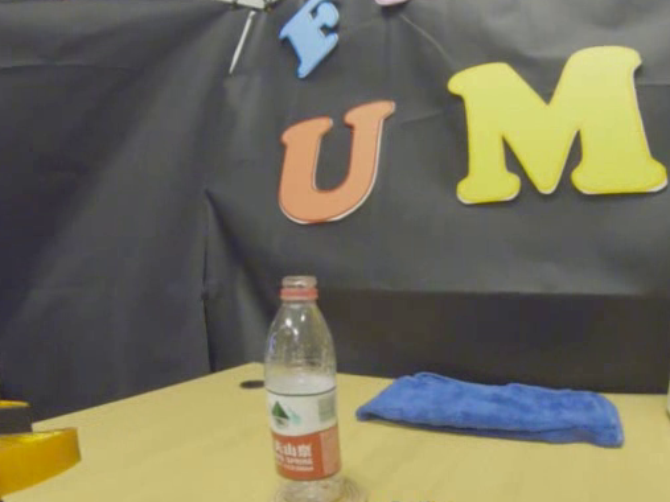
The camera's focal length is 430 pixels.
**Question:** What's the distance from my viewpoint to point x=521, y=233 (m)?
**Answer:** about 0.641 metres

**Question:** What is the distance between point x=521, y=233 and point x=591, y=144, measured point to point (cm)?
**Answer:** about 21.1 centimetres

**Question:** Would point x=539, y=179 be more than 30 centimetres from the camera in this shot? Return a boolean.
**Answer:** true

